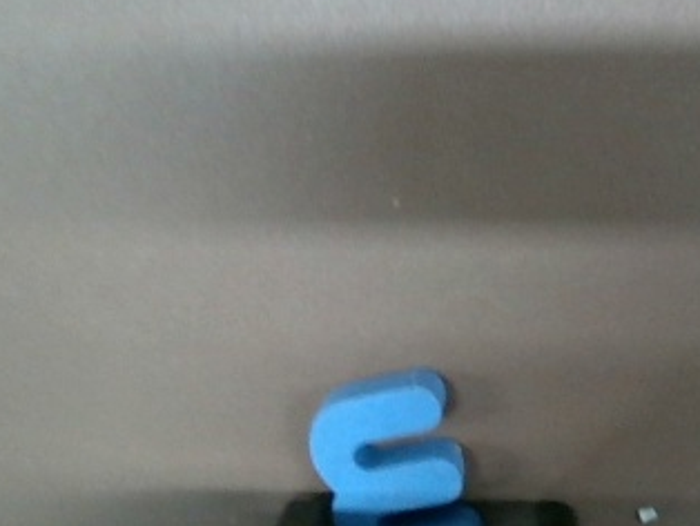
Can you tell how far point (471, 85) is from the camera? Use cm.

13.5 cm

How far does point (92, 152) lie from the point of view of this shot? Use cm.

15.1 cm

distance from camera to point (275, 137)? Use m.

0.144 m

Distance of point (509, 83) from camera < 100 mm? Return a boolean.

False

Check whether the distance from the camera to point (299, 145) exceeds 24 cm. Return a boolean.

False

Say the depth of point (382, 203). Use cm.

14.4 cm

